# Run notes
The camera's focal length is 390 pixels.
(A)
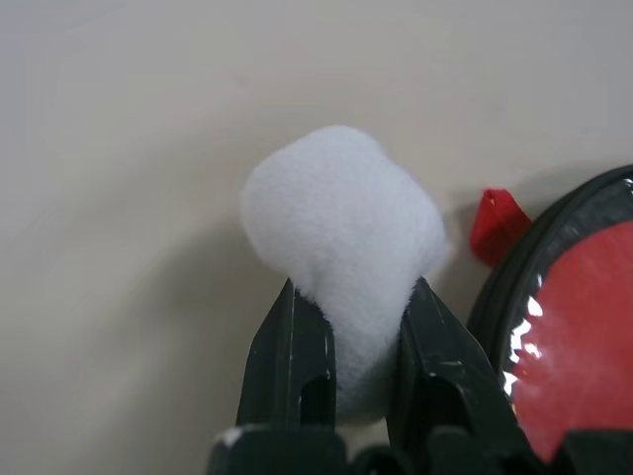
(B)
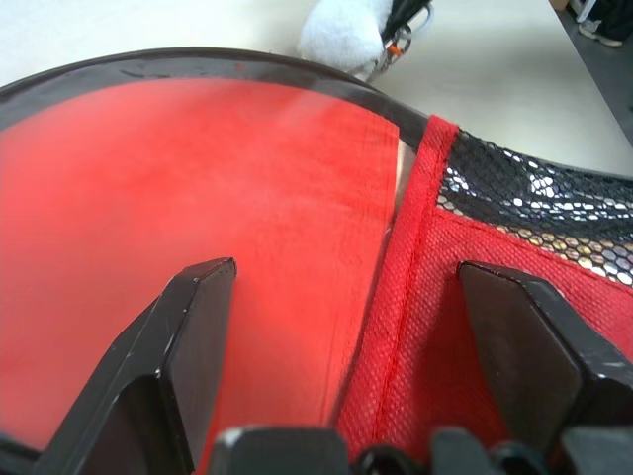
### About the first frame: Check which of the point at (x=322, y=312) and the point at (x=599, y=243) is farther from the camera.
point at (x=599, y=243)

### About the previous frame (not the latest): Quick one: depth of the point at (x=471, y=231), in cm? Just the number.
14.3

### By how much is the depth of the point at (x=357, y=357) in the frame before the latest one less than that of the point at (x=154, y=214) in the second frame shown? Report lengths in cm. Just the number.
5.4

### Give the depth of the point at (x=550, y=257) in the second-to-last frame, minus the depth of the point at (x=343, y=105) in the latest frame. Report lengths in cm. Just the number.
-3.2

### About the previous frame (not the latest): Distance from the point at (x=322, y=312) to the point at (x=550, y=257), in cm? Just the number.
9.2

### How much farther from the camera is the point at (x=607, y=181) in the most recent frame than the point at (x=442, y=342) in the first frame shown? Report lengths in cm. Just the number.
6.3

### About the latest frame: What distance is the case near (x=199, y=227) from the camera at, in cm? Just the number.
11.9

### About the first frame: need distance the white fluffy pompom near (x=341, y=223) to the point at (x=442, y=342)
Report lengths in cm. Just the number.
2.7

